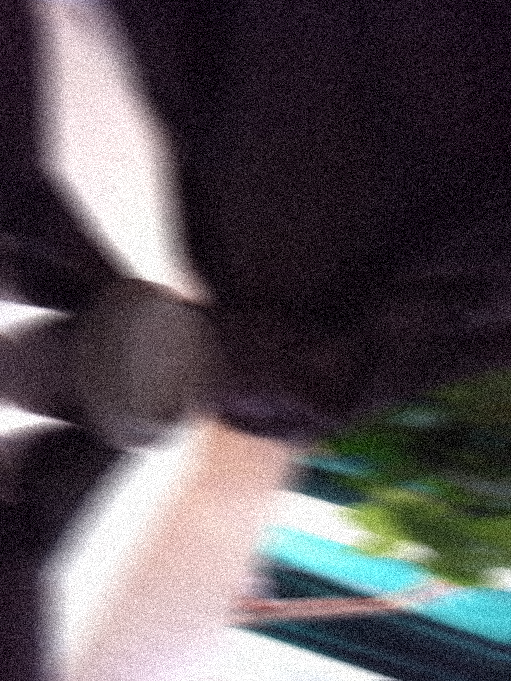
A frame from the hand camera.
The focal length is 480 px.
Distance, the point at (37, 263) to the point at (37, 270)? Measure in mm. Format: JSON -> {"answer_mm": 4}
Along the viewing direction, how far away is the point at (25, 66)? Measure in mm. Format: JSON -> {"answer_mm": 56}
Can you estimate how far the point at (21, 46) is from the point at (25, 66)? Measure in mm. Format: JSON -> {"answer_mm": 2}
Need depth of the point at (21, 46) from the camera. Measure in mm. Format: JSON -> {"answer_mm": 55}
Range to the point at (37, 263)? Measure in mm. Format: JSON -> {"answer_mm": 83}
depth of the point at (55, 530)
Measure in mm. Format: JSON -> {"answer_mm": 77}
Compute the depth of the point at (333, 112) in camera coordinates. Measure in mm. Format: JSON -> {"answer_mm": 218}
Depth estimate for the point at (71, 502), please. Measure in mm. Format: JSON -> {"answer_mm": 84}
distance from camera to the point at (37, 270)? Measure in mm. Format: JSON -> {"answer_mm": 87}
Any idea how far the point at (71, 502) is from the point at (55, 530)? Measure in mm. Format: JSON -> {"answer_mm": 7}
